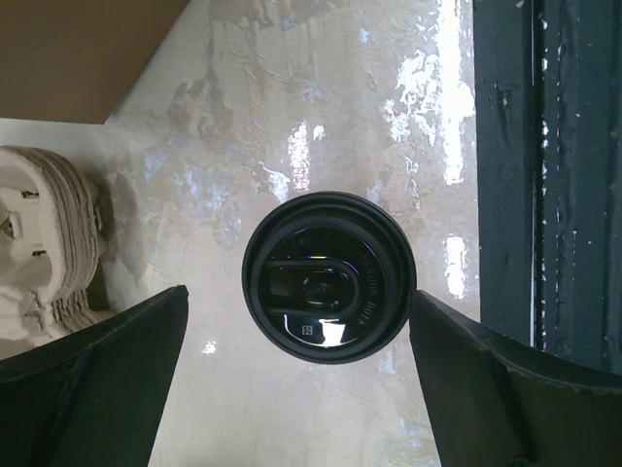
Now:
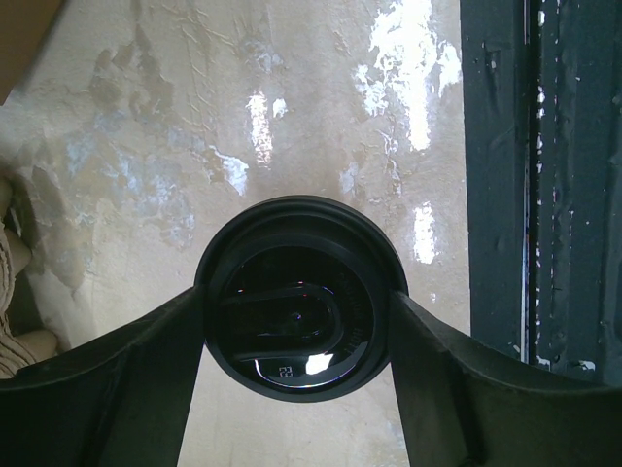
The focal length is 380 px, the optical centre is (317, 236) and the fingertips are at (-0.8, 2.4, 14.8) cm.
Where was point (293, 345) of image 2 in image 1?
[316, 309]
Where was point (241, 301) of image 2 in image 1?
[282, 265]
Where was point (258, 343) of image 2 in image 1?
[288, 303]
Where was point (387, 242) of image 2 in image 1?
[405, 241]
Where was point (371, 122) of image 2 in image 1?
[396, 147]
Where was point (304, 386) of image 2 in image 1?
[321, 345]
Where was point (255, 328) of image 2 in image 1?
[288, 290]
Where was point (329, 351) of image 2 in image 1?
[345, 318]
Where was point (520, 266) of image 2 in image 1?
[529, 281]
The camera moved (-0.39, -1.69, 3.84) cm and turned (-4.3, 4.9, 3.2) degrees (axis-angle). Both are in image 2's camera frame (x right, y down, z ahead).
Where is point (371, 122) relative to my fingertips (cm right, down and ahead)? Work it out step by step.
Same point in image 1: (396, 147)
Lens distortion: small
With the camera's turn undone = (396, 147) rotated by (4.3, -4.9, -3.2) degrees = (358, 114)
Shift in x = 358 − 371 = -13 px
Pixels from centre = 358 − 317 = 41 px
Depth = (focal length × move right − pixels from centre × move ahead) ÷ shift = (380 × (-0.39) − 41 × 3.84) ÷ (-13) = (-148.2 − 157.44) ÷ (-13) = -305.64 ÷ (-13) = 23.5 cm
Right of the camera = (x − centre x) × depth ÷ focal length = (371 − 317) × 23.5 ÷ 380 = 3.3 cm
Down from the camera = (y − centre y) × depth ÷ focal length = (122 − 236) × 23.5 ÷ 380 = -7.0 cm
From the fingertips = (right, down, depth) − fingertips = (3.3, -7.0, 23.5) − (-0.8, 2.4, 14.8) = (4.1, -9.4, 8.7) cm
Would closing now pinch that exact spot? no
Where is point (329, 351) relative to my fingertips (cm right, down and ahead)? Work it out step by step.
Same point in image 1: (345, 318)
Lens distortion: small
With the camera's turn undone = (345, 318) rotated by (4.3, -4.9, -3.2) degrees = (316, 288)
Shift in y = 288 − 351 = -63 px
Pixels from centre = 288 − 236 = 52 px
Depth = (focal length × move down − pixels from centre × move ahead) ÷ shift = (380 × (-1.69) − 52 × 3.84) ÷ (-63) = (-642.2 − 199.68) ÷ (-63) = -841.88 ÷ (-63) = 13.4 cm
Right of the camera = (x − centre x) × depth ÷ focal length = (329 − 317) × 13.4 ÷ 380 = 0.4 cm
Down from the camera = (y − centre y) × depth ÷ focal length = (351 − 236) × 13.4 ÷ 380 = 4.1 cm
From the fingertips = (right, down, depth) − fingertips = (0.4, 4.1, 13.4) − (-0.8, 2.4, 14.8) = (1.2, 1.7, -1.4) cm
Would closing now pinch that exact spot? yes
